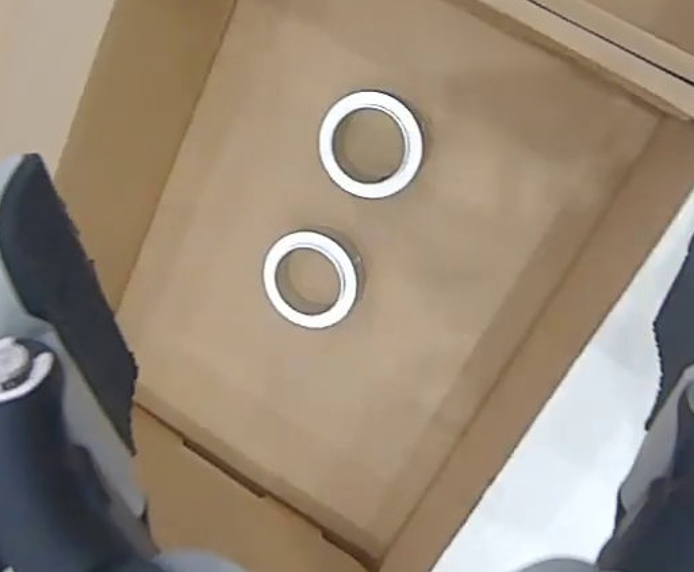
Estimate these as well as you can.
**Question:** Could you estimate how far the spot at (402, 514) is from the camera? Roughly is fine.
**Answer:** The spot at (402, 514) sits about 36cm away.

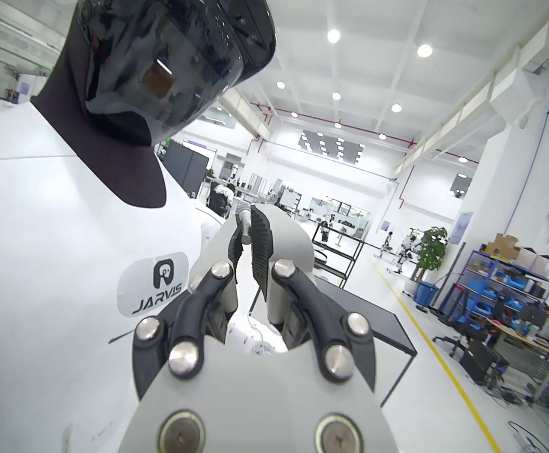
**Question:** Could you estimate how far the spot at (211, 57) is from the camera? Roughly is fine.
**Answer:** The spot at (211, 57) sits about 21cm away.

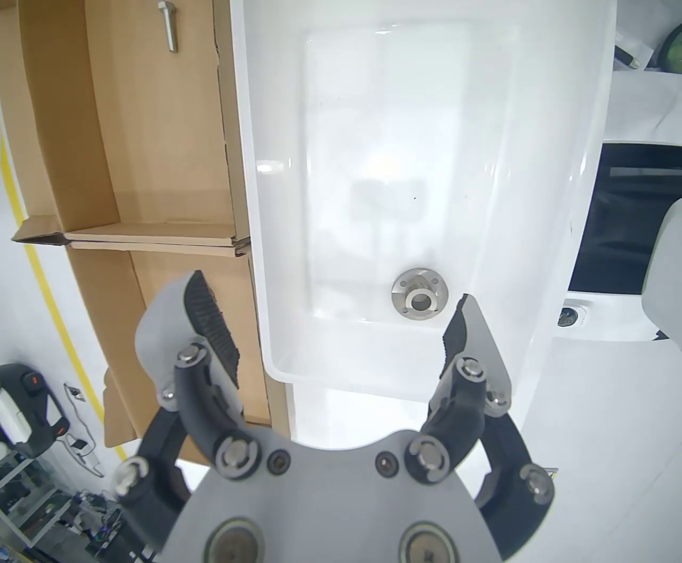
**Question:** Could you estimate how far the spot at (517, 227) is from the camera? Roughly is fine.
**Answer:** The spot at (517, 227) sits about 23cm away.

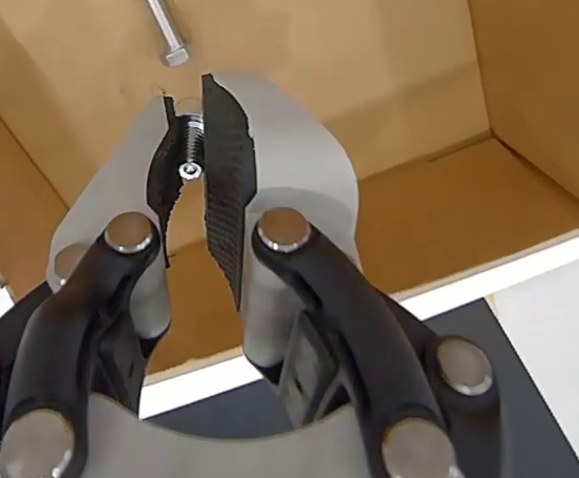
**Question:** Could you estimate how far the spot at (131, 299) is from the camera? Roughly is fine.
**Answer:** The spot at (131, 299) sits about 9cm away.

